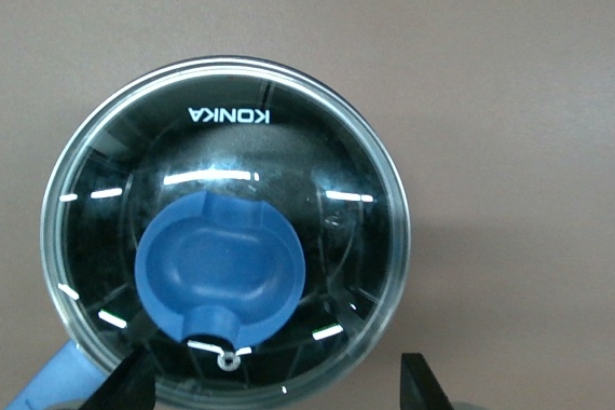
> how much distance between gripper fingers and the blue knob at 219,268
4.4 cm
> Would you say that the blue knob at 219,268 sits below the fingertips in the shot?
no
